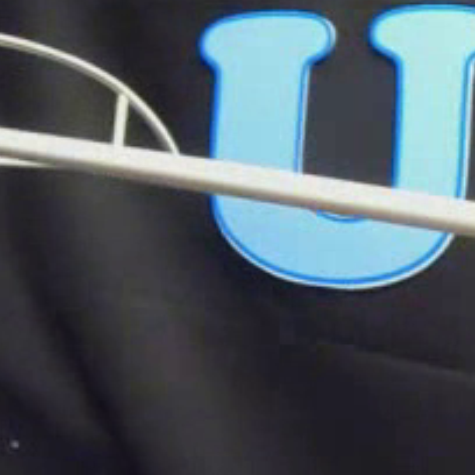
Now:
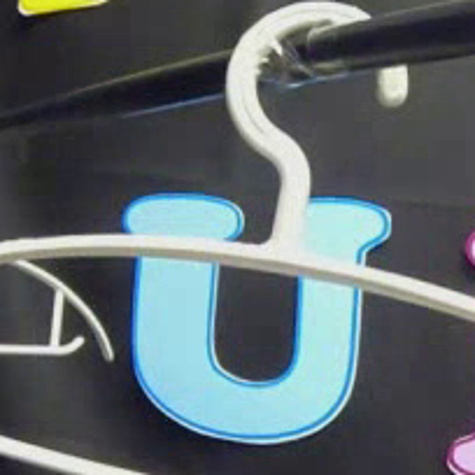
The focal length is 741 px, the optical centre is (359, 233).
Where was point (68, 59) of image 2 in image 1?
out of view
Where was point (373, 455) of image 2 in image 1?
out of view
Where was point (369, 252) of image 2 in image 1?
out of view
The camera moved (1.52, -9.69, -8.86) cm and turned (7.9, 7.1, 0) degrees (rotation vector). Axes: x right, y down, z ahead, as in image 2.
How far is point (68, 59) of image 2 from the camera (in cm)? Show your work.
Match in image 1: out of view, so can't triangulate
Estimated depth ≈ 89.8 cm
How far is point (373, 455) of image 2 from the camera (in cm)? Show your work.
Match in image 1: out of view, so can't triangulate
Estimated depth ≈ 71.4 cm
